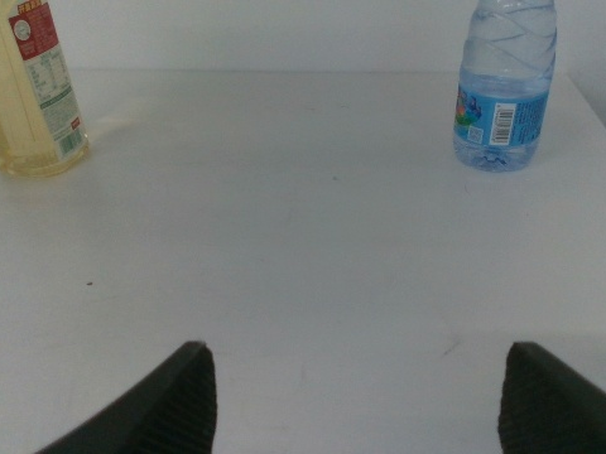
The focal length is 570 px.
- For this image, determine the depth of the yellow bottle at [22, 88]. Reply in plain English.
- Around 16.3in.
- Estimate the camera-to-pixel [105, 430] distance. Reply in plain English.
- Around 3.2in.
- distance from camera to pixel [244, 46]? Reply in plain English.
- That's 24.3in.
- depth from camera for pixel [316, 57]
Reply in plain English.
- 24.3in, roughly.
